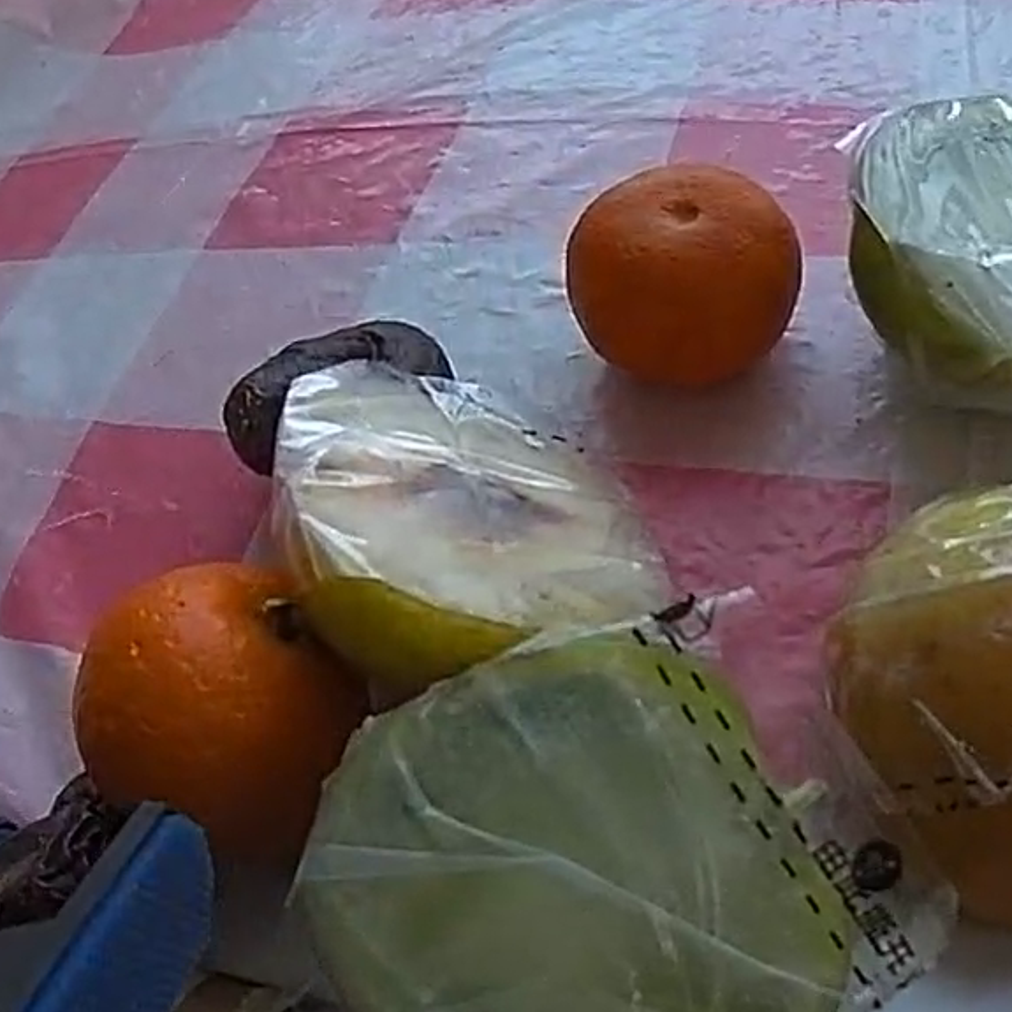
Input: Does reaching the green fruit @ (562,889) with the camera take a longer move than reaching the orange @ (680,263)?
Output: no
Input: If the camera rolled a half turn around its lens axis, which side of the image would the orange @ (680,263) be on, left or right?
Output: left
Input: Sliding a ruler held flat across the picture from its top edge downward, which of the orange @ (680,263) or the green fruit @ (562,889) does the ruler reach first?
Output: the orange
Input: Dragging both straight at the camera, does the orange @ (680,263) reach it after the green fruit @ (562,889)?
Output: yes
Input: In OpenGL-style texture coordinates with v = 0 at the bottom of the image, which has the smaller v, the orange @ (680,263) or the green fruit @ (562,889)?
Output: the green fruit
